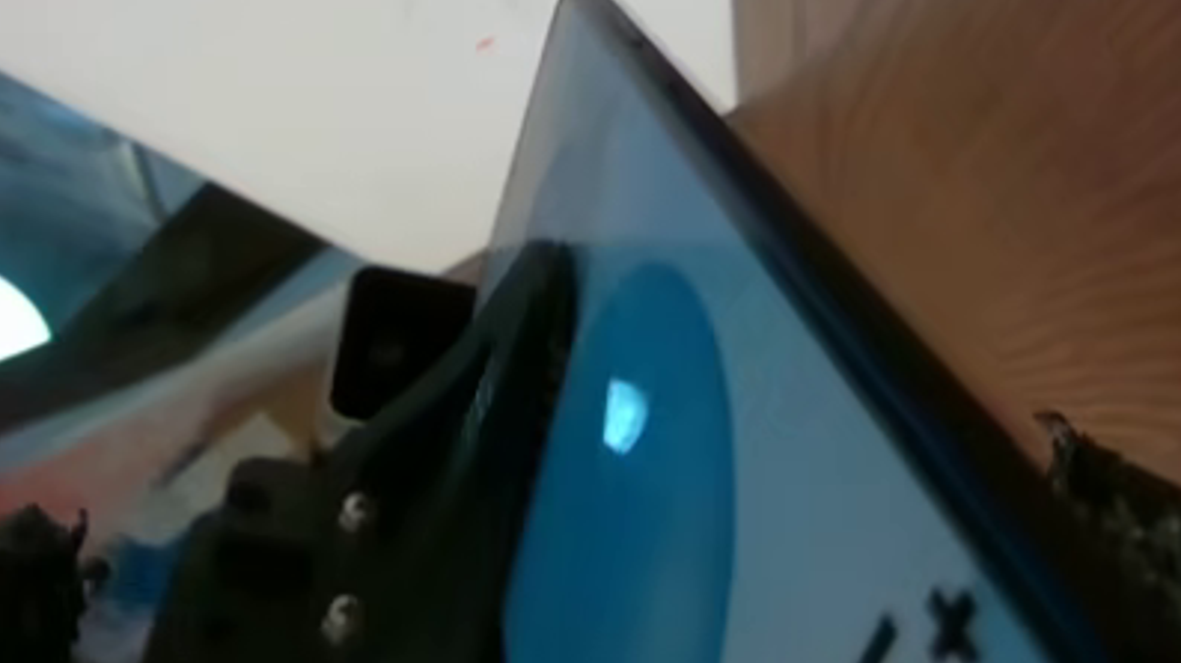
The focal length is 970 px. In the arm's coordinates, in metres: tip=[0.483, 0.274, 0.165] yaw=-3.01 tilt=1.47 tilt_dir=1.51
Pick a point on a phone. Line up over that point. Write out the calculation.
Phone: at (810, 578)
Where the gripper would land: (618, 511)
Error right in the image ~ -0.007 m (as if seen from straight overhead; perspective puts the point's pixel right of the landing spot)
Error up in the image ~ 0.029 m (as if seen from straight overhead; perspective puts the point's pixel below the landing spot)
Image right, in the arm's axes = (cos(yaw), sin(yaw)) = (cos(-3.01), sin(-3.01)) = (-0.991, -0.131)
Image up, in the arm's axes = (-sin(yaw), cos(yaw)) = (0.131, -0.991)
Move = error right * image right + error up * image up = -0.007 * (-0.991, -0.131) + 0.029 * (0.131, -0.991) = (0.011, -0.028) m
New position = tip + move = (0.483, 0.274) + (0.011, -0.028) = (0.494, 0.246) m
Distance to move = sqrt(0.011**2 + (-0.028)**2) = 0.030 m
Lined up already (within 0.02 m)? 0.030 >= 0.02, so no
